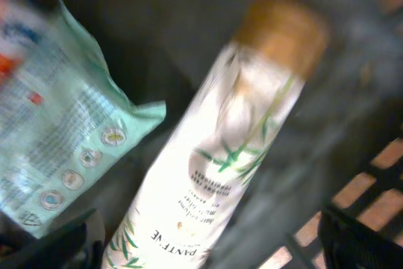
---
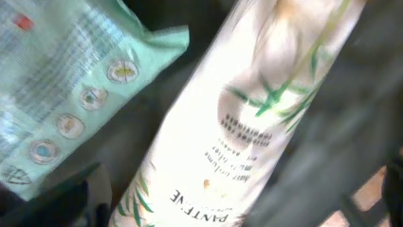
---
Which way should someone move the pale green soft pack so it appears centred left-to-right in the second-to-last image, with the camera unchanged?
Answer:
right
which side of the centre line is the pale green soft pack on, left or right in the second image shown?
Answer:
left
